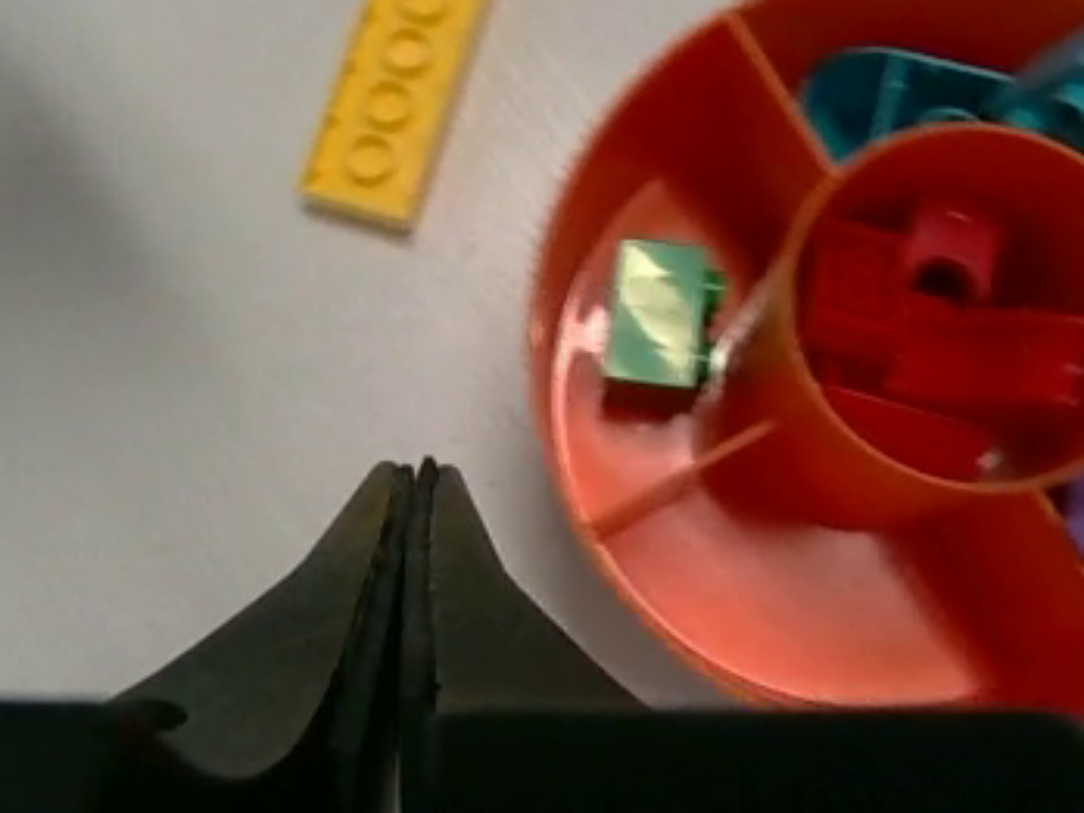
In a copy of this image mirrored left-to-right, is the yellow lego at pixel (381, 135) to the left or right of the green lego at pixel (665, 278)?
right
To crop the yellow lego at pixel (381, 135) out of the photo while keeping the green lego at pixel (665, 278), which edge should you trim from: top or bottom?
top
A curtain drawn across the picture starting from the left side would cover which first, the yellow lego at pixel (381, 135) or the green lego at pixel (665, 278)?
the yellow lego
